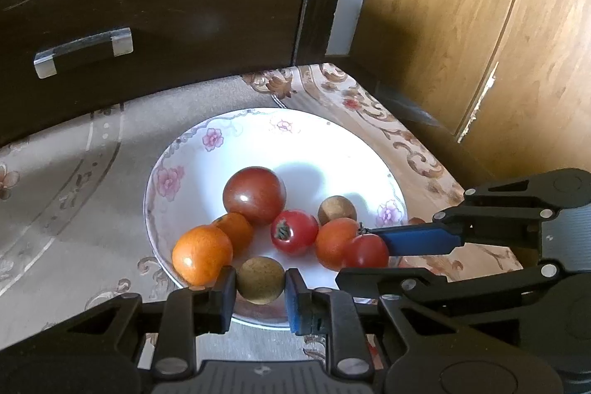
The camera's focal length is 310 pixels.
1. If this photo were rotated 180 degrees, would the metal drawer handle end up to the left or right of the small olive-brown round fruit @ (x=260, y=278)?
Right.
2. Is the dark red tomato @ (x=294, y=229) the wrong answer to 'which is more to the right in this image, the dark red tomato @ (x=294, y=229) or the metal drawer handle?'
No.
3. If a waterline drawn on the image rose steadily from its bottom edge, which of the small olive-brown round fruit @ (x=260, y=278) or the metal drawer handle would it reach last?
The metal drawer handle.
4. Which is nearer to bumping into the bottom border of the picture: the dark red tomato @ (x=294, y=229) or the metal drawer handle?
The dark red tomato.
